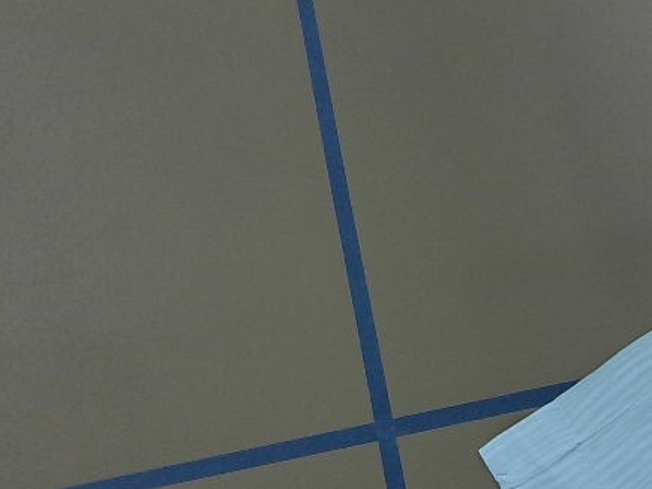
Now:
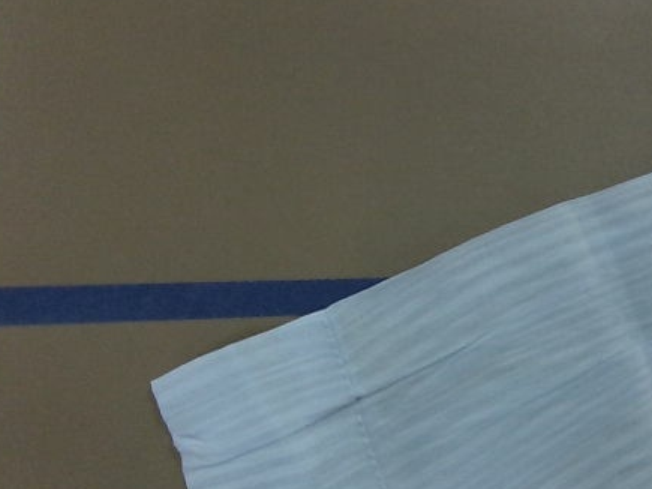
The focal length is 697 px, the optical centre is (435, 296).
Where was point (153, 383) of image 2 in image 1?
[479, 450]
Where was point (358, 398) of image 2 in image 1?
[579, 443]
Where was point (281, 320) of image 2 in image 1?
[531, 410]
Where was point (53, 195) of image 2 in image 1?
[416, 369]
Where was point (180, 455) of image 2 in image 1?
[499, 484]
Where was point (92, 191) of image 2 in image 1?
[432, 364]
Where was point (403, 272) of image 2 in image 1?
[588, 375]
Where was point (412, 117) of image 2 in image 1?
[576, 293]
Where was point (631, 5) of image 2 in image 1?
out of view
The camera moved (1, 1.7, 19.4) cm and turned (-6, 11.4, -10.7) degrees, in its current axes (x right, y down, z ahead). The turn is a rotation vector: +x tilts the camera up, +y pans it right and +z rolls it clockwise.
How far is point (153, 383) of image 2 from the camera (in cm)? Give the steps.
In image 1: (479, 450)
Lens distortion: small
With the camera's turn undone = (479, 450) rotated by (6, -11.4, 10.7) degrees = (318, 369)
Shift in x = 318 − 153 = 165 px
Pixels from centre = 318 − 435 = -117 px
Depth = (focal length × move right − pixels from centre × move ahead) ÷ shift = (697 × 1 − (-117) × 19.4) ÷ 165 = (697 − (-2269.8)) ÷ 165 = 2966.8 ÷ 165 = 18.0 cm
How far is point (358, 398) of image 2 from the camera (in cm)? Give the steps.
In image 1: (579, 443)
Lens distortion: small
With the camera's turn undone = (579, 443) rotated by (6, -11.4, 10.7) degrees = (416, 377)
Shift in x = 416 − 358 = 58 px
Pixels from centre = 416 − 435 = -19 px
Depth = (focal length × move right − pixels from centre × move ahead) ÷ shift = (697 × 1 − (-19) × 19.4) ÷ 58 = (697 − (-368.6)) ÷ 58 = 1065.6 ÷ 58 = 18.4 cm
